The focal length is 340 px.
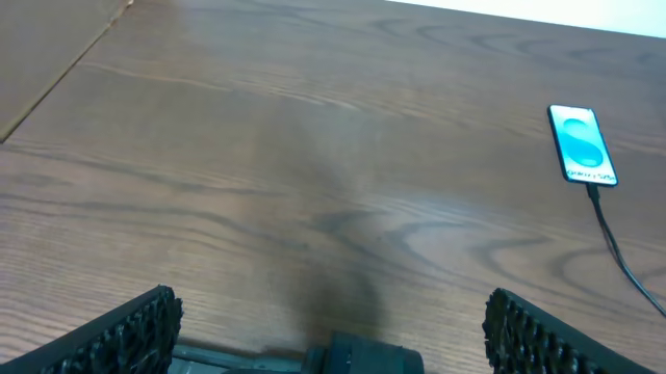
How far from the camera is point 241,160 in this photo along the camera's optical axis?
49.8 centimetres

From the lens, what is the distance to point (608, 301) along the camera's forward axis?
0.405 meters

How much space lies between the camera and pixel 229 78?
591 millimetres

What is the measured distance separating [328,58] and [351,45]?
6.1 centimetres

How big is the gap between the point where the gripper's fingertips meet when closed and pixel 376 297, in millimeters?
323

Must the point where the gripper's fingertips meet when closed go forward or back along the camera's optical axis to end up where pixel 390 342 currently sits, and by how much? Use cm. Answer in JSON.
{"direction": "forward", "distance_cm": 27.9}

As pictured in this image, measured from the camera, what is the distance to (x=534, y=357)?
0.247 ft

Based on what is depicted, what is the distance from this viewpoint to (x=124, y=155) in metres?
0.496

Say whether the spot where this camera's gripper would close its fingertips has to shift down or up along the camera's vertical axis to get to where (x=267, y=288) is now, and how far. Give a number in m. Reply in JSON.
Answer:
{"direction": "down", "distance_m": 0.087}

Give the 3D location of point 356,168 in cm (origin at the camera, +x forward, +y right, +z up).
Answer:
(49.7, 3.0, 2.7)

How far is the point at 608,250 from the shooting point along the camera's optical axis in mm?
440

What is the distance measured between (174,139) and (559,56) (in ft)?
2.367

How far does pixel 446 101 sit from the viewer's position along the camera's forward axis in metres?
0.578

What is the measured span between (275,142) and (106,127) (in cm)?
26.7

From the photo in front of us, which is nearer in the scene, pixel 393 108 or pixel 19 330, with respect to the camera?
pixel 19 330

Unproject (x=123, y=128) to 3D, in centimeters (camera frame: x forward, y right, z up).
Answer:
(52.4, -33.2, 9.2)

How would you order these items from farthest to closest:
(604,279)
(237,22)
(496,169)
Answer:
(237,22)
(496,169)
(604,279)

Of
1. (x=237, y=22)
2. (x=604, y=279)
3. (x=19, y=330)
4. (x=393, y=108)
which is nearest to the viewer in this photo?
(x=19, y=330)

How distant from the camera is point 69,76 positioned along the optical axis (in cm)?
58.1

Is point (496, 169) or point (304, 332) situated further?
point (496, 169)

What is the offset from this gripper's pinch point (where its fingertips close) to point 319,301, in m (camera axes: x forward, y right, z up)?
(0.299, -0.017, -0.100)

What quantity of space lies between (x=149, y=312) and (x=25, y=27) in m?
0.667

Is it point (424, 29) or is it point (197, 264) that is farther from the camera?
point (424, 29)

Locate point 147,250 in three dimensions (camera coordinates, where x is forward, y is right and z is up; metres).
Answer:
(0.420, -0.236, -0.080)

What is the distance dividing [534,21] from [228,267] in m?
0.779

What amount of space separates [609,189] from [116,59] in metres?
0.842

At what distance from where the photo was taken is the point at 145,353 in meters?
0.083
